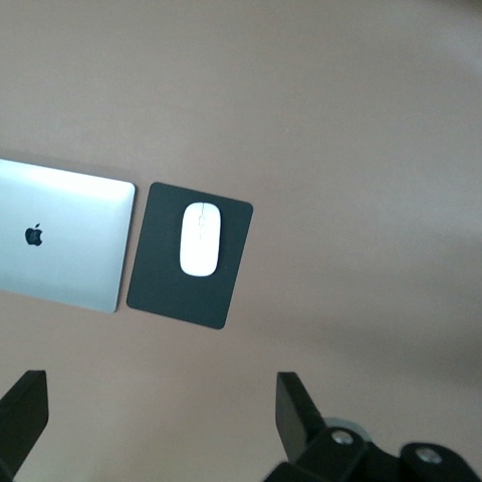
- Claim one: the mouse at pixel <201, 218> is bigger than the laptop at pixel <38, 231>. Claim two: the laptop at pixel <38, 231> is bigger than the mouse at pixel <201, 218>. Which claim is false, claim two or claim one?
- Claim one
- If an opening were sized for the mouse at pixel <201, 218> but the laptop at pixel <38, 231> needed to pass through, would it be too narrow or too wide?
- Too narrow
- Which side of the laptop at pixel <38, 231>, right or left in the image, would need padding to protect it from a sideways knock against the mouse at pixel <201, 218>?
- Right
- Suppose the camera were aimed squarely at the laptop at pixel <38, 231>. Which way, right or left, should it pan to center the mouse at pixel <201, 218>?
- Right
